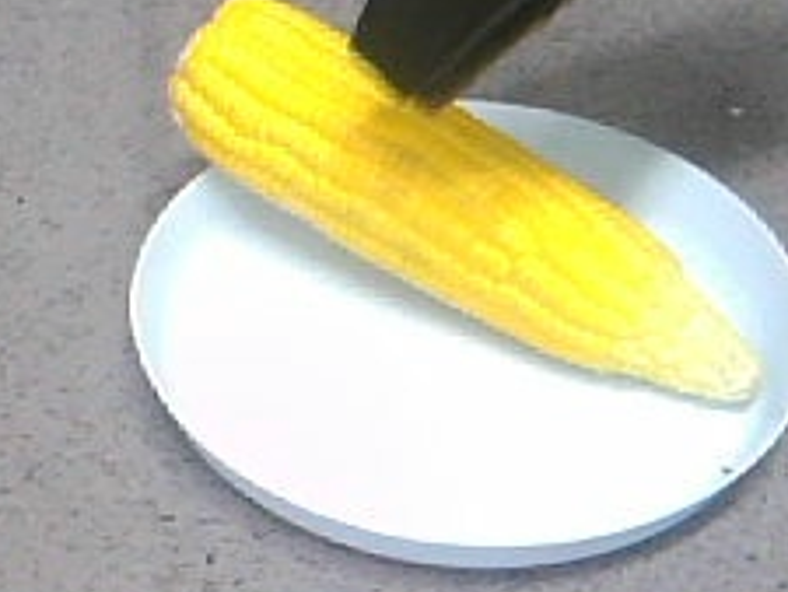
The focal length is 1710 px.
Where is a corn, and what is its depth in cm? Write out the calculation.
Pixel: (415, 187)
Opposite edges: (189, 43), (751, 394)
Span in the image = √((751 − 189)² + (394 − 43)²) = 663 px
True span ≈ 17.9 cm
Distance from the camera = focal length × true span ÷ span in the image = 1710 × 17.9 ÷ 663 = 46.2 cm
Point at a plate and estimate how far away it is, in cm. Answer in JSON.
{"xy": [344, 397], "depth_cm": 46.2}
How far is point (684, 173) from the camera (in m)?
0.50
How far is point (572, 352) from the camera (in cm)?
45.9
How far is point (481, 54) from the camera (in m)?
0.42
